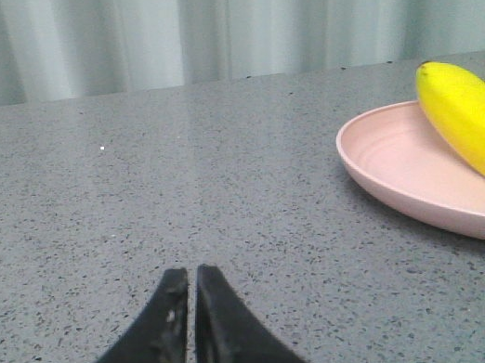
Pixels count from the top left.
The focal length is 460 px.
Current distance from fingertips to the banana at column 453, row 107? 27.0 centimeters in a straight line.
How far away is the pink plate at column 397, row 163 from the hand's fingertips? 26.2 centimeters.
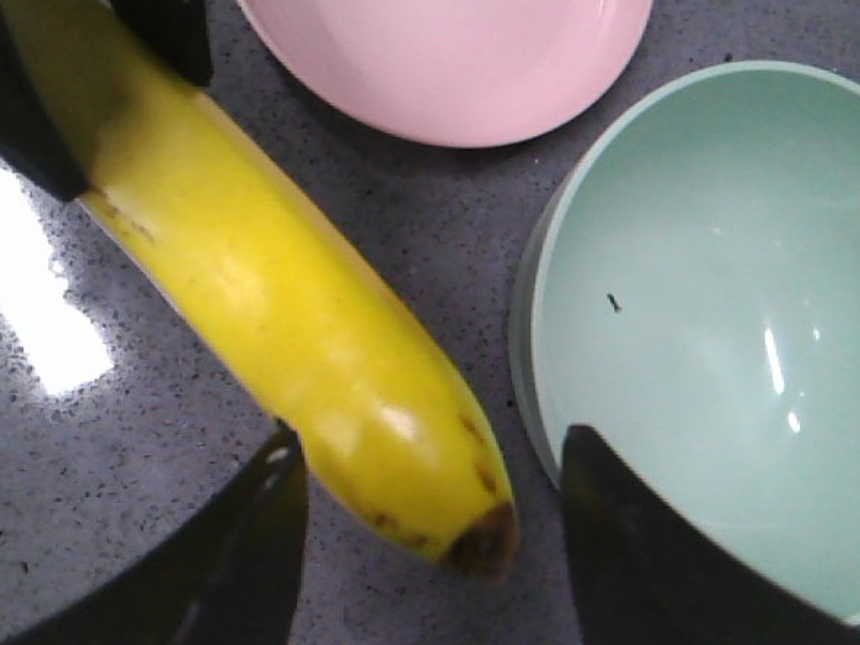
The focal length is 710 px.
Current distance from fingertips to the plate at column 443, row 21? 25.2 centimeters in a straight line.
How far away is the bowl at column 723, row 312 from the hand's fingertips? 26.2 centimeters.
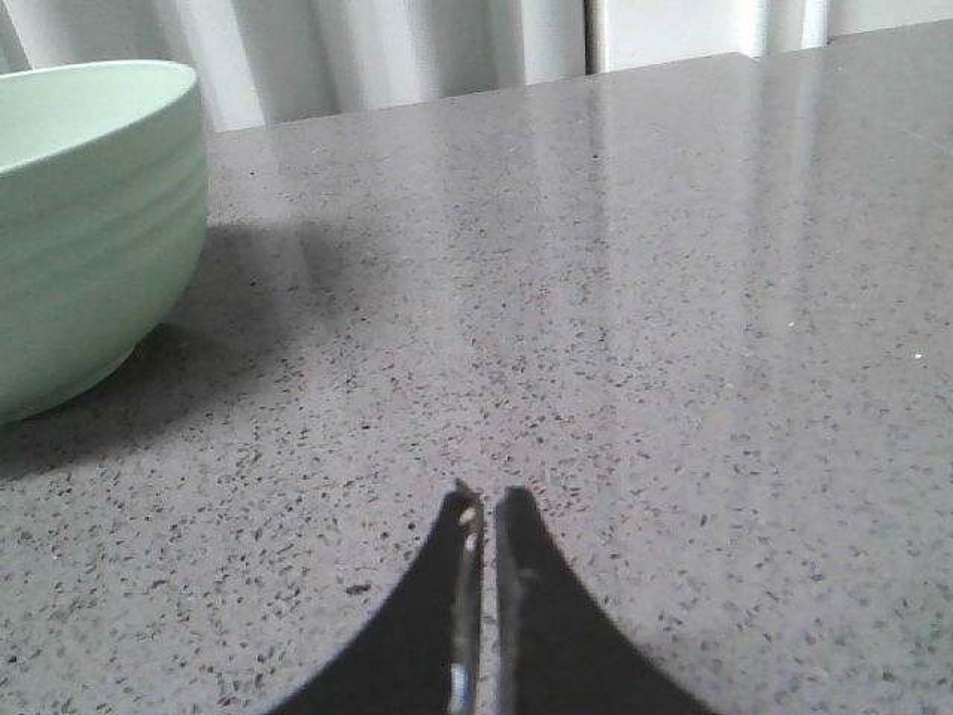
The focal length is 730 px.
Current distance from fingertips to the green bowl at column 82, row 209? 16.6 centimeters in a straight line.
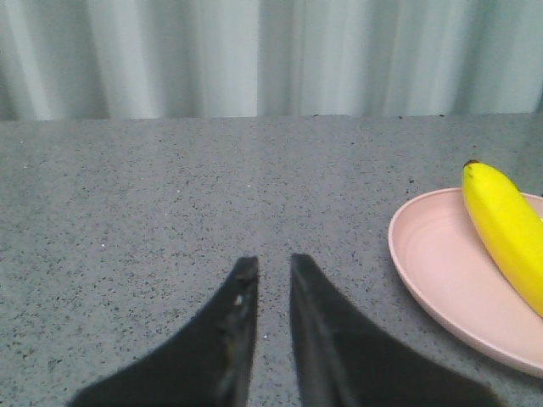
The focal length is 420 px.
Current distance from fingertips to the banana at column 508, row 227? 25.9 centimeters in a straight line.
